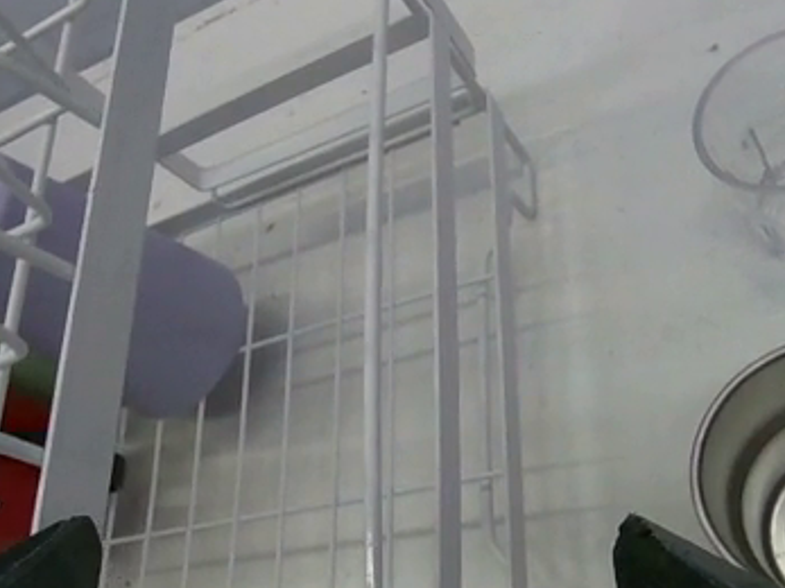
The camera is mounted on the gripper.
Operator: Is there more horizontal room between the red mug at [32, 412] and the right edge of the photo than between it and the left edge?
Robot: yes
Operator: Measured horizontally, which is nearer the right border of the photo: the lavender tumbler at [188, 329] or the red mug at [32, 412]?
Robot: the lavender tumbler
